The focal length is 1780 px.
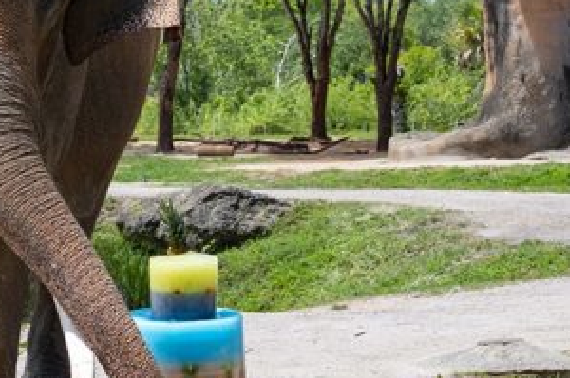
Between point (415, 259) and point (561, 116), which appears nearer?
point (415, 259)

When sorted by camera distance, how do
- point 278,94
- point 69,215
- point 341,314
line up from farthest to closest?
point 278,94
point 341,314
point 69,215

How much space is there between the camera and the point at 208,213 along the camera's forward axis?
15522mm

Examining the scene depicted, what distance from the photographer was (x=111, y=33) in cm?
567

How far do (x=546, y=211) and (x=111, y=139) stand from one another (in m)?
8.35

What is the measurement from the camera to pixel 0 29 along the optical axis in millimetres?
4860

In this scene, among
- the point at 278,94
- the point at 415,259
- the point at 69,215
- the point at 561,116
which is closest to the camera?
the point at 69,215

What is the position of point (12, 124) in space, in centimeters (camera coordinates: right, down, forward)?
(-73, -17, 474)

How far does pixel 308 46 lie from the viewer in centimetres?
3684

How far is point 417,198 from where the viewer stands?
1610 cm

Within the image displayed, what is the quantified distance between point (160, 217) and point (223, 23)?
3762 cm

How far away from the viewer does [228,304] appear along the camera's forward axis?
13455 mm

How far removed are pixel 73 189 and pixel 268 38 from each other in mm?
50226

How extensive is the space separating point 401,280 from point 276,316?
247 centimetres

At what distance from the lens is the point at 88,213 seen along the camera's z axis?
681 centimetres

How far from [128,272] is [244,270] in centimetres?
213

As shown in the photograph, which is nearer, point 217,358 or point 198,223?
point 217,358

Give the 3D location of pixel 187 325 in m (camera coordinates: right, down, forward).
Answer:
(-0.28, 0.39, 5.01)

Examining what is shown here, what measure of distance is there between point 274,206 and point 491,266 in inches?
130

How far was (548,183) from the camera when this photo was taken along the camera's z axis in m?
19.6

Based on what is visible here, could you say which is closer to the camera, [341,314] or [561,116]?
[341,314]

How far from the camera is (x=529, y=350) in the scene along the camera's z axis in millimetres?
7788

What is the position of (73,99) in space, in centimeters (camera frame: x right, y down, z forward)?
(-69, -29, 578)
